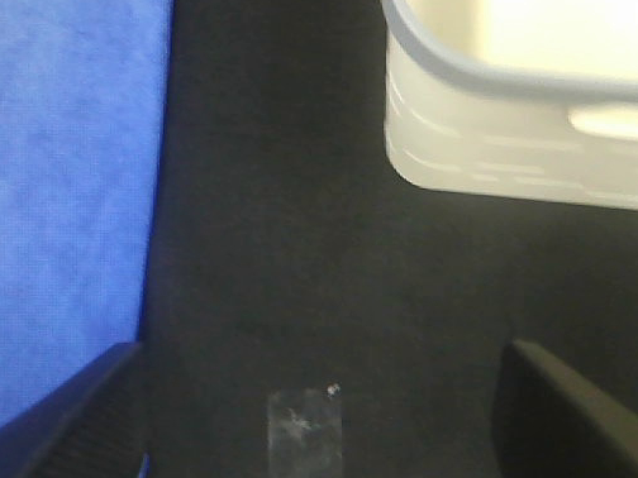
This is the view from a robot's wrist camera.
please estimate depth for the towel at column 32, row 170
(Unit: inches)
17.2
please estimate depth for the point at column 596, row 37
(Unit: inches)
17.3
please estimate depth for the point at column 419, row 124
(Unit: inches)
12.2
please estimate depth for the point at column 496, row 244
(Unit: inches)
16.5
please estimate depth for the point at column 441, row 285
(Unit: inches)
16.4
please estimate depth for the point at column 563, row 65
(Unit: inches)
17.2
Checking: how far is the point at column 496, row 244 from the towel at column 32, row 170? (Unit: inches)
12.5
Please determine whether the point at column 515, row 108 is closer to the camera than the point at column 174, row 161. Yes or no?
Yes
